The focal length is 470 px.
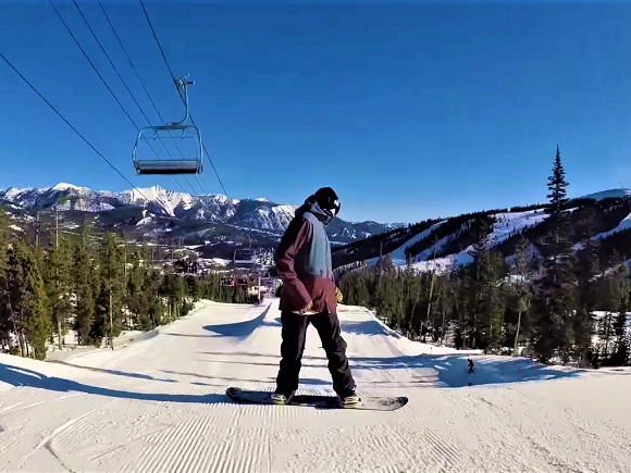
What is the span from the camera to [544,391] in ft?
20.7

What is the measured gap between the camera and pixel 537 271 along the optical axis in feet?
147

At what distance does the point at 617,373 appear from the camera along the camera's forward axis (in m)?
7.59

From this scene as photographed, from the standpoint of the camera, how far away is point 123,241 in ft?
238

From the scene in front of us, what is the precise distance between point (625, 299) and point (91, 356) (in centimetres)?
5600

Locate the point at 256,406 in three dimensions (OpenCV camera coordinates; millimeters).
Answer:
(-690, 1983, 5522)

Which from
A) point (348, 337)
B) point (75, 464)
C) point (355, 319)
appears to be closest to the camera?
point (75, 464)

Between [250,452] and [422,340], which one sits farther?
[422,340]

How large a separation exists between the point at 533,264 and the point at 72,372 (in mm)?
49344

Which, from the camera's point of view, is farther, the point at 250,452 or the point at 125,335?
the point at 125,335

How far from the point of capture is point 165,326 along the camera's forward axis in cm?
4979

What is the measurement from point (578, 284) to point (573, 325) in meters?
3.20

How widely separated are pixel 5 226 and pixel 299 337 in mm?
59591

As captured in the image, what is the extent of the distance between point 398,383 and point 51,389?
18218mm

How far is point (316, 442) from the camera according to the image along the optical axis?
4.20 metres

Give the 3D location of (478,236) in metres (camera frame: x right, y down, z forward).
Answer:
(16.97, 0.01, 48.95)

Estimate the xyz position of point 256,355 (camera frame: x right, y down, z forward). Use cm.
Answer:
(-380, 763, 3042)

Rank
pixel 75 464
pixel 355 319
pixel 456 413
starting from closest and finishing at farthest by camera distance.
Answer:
pixel 75 464 → pixel 456 413 → pixel 355 319

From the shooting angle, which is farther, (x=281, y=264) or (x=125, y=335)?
(x=125, y=335)

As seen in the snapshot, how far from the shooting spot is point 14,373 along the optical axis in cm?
747

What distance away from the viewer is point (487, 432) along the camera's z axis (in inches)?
181

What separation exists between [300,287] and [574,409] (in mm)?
3457

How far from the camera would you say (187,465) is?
3.68 metres
